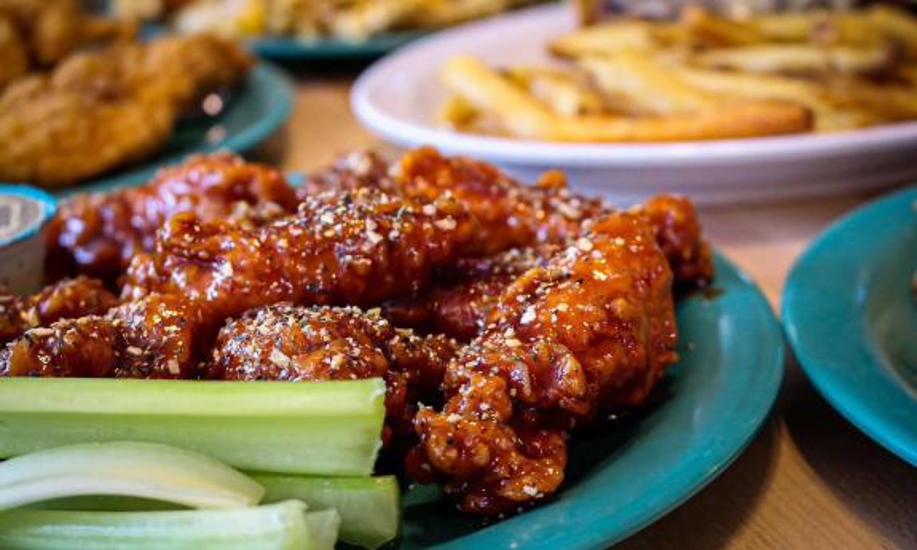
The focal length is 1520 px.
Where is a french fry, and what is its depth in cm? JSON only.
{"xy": [613, 126], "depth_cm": 46.8}
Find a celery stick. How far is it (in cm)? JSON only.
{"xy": [316, 493], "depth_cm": 30.5}
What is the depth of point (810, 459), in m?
0.351
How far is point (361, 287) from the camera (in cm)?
34.5
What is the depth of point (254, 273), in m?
0.341
